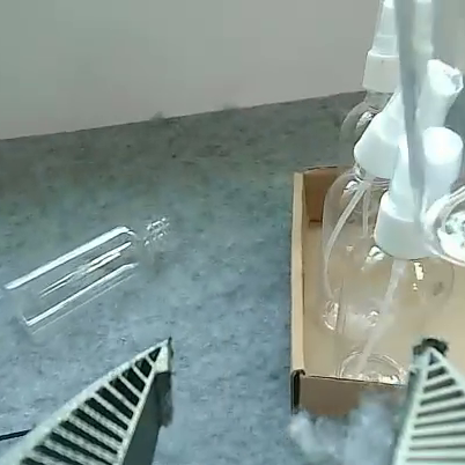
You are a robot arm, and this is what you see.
The depth of the bottle at (97, 266) is 353 millimeters.
Physically, the bottle at (97, 266) is about 113 millimeters in length.
